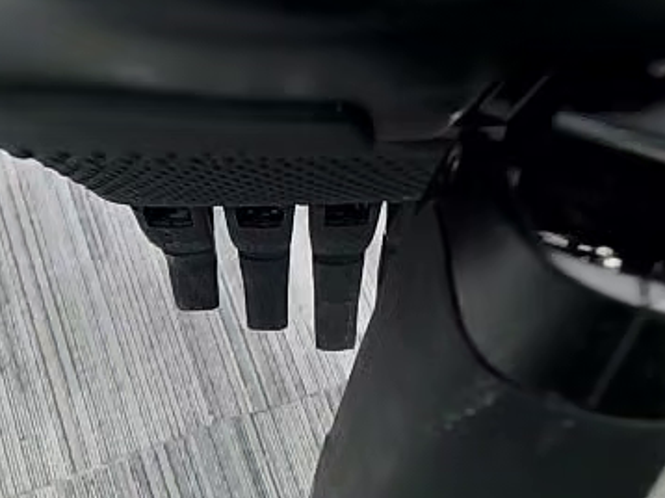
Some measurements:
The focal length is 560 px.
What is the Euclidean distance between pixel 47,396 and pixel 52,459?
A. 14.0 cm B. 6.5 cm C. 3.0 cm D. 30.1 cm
B
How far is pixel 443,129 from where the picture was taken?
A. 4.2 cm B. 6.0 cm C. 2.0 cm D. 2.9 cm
B
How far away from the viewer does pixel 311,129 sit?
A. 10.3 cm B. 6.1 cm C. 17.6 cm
B
